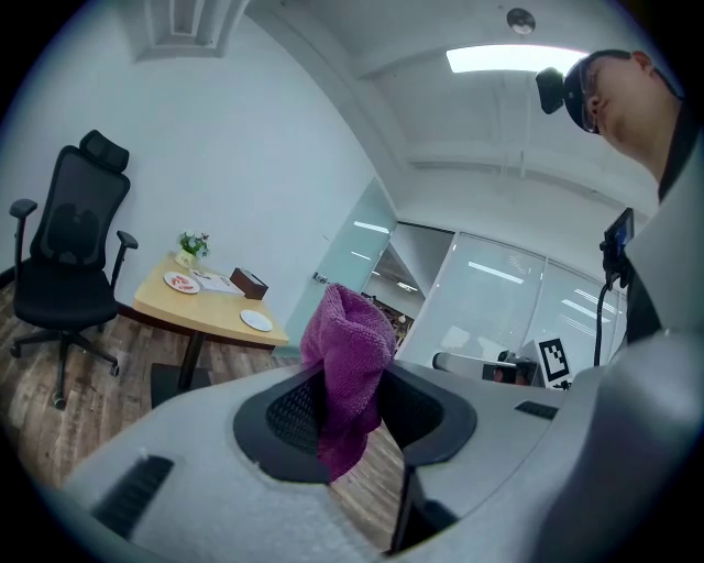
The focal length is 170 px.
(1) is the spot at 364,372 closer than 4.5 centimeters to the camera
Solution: No
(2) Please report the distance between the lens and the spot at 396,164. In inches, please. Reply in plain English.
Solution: Relative to the camera, the spot at 396,164 sits at a depth of 93.7 inches.
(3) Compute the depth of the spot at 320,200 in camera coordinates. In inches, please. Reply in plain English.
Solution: The distance from the camera to the spot at 320,200 is 60.7 inches.
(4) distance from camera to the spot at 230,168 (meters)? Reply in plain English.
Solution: Measured from the camera, the spot at 230,168 is 0.920 meters away.
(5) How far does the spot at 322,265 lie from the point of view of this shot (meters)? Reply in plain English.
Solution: Looking through the camera, the spot at 322,265 is about 1.815 meters away.
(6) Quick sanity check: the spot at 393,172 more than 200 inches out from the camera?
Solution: No
